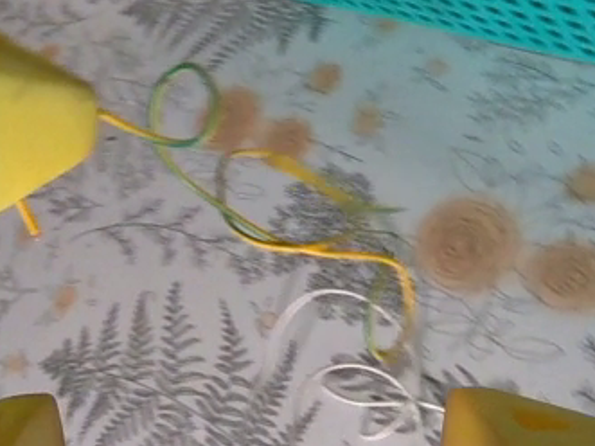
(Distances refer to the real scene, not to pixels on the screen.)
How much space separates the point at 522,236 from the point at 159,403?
176mm

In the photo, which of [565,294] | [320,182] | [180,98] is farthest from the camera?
[180,98]

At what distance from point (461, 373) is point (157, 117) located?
22.0 centimetres

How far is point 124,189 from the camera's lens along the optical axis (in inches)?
15.24

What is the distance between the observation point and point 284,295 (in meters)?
0.321

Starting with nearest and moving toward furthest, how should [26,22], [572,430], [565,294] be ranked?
1. [572,430]
2. [565,294]
3. [26,22]

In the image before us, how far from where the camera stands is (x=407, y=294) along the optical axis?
0.297m

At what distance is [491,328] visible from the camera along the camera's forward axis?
27.8 cm

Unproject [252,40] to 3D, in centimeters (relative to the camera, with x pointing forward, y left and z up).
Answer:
(38.9, 2.5, 10.3)

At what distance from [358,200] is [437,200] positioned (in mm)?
36

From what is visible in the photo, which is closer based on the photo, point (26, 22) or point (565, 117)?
point (565, 117)

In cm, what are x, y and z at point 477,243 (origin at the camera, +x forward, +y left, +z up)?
(29.2, -7.2, -0.8)

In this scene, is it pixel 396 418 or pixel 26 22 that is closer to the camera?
pixel 396 418

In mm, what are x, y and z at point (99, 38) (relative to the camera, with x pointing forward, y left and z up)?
(449, 131, 122)

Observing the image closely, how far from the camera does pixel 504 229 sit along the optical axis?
0.950 feet

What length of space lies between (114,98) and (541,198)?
25.7cm

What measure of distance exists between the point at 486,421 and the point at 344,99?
0.277m

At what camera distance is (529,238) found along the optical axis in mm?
284

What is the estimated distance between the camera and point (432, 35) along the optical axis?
0.339 meters

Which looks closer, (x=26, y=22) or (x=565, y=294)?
(x=565, y=294)

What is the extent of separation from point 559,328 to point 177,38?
27.1 cm

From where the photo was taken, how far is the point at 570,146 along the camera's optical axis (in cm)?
29.1

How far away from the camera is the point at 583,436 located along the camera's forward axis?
0.262ft
